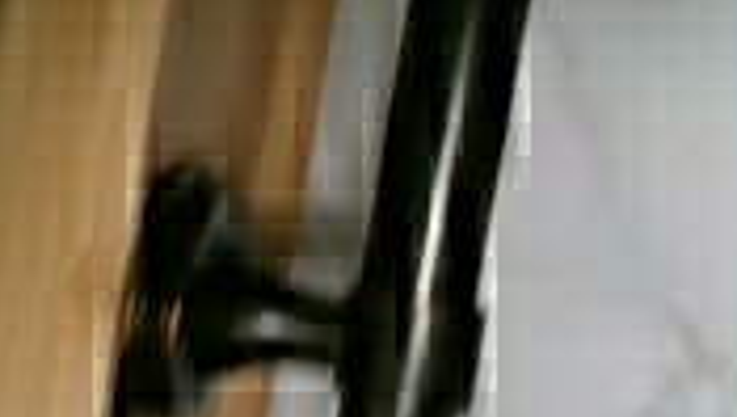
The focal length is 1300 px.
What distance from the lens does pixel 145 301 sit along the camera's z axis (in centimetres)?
21.9

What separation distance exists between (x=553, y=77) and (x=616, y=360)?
68mm

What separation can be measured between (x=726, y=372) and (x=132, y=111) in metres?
0.17

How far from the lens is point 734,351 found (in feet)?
1.00

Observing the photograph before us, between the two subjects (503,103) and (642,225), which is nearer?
(503,103)

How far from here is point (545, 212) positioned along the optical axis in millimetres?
311

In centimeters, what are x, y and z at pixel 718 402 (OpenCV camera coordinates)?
(8.1, 4.5, 30.6)

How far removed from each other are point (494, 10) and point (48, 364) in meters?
0.09

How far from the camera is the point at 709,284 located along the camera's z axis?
30.5cm

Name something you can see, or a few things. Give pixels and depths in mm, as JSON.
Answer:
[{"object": "handle", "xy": [452, 115], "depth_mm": 222}]

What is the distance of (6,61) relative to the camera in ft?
0.63

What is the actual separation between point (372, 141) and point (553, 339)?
2.53 inches

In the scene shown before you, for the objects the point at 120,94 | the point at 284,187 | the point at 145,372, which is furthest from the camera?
the point at 284,187

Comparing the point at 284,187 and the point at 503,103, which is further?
the point at 284,187

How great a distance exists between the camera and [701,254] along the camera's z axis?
30.5 cm

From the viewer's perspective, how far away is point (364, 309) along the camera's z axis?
0.746 feet

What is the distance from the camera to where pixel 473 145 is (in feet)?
0.73

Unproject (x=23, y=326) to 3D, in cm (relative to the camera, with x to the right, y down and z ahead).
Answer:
(-5.2, 1.8, 19.3)
